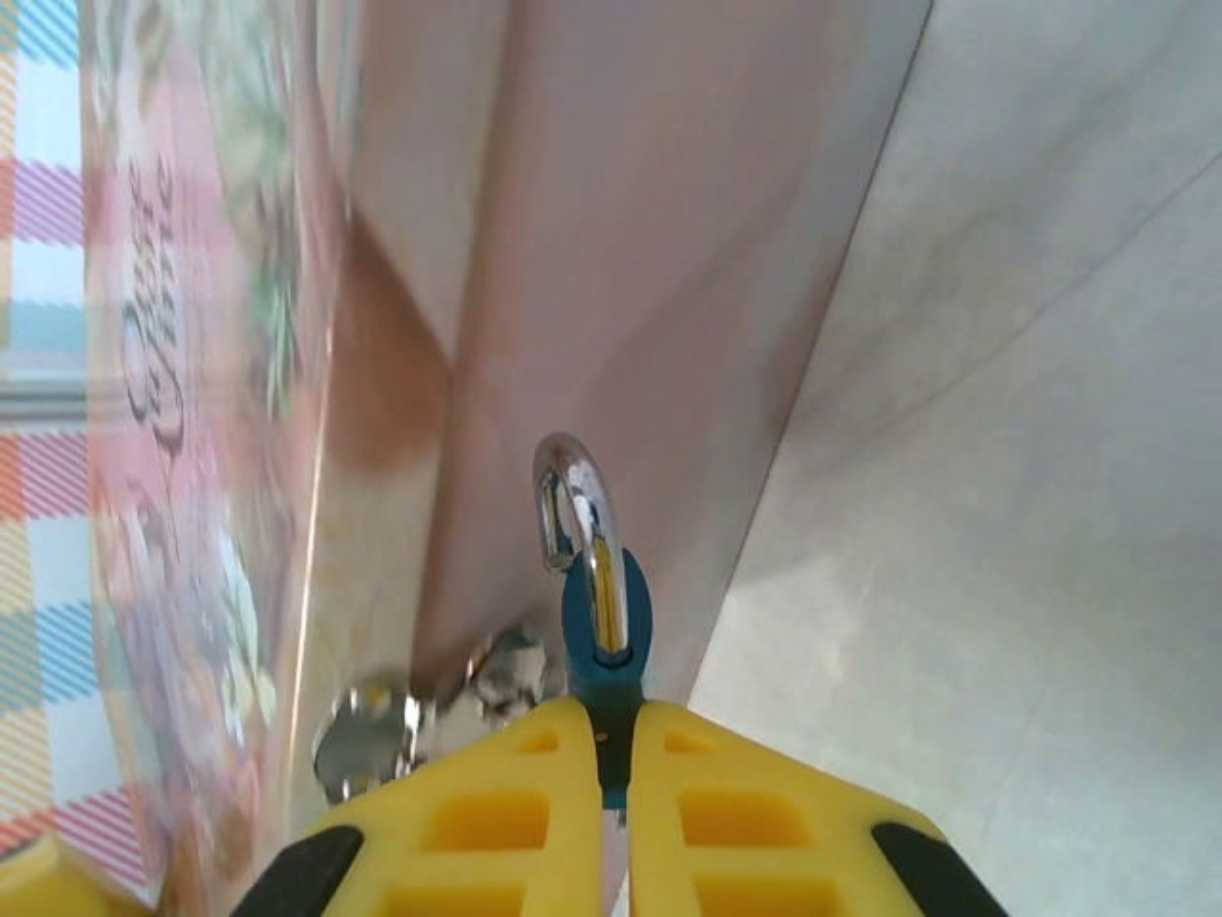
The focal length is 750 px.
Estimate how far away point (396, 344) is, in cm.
7.3
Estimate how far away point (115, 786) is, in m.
0.669
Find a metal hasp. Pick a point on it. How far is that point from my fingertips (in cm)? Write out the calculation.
Where the fingertips would meet: at (614, 744), depth ≈ 9.3 cm
Metal hasp: at (604, 602), depth ≈ 8.4 cm
Forward = object depth − fingertip depth = 8.4 − 9.3 = -0.9 cm
Right of the fingertips ≈ -0.1 cm
Down from the fingertips ≈ -1.9 cm
Distance = √(forward² + right² + down²) = √((-0.9)² + (-0.1)² + (-1.9)²) = 2.1 cm
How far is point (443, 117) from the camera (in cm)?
6.4
